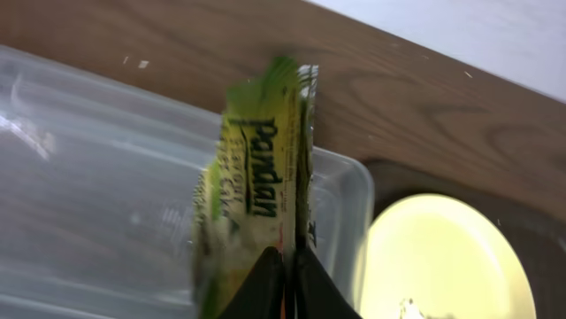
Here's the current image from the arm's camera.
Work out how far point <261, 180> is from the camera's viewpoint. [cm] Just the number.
10.5

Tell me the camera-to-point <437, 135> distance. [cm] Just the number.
34.5

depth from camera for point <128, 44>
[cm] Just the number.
29.9

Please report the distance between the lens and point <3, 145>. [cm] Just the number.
23.9

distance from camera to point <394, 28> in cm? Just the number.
37.4

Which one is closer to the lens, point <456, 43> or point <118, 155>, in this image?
point <118, 155>

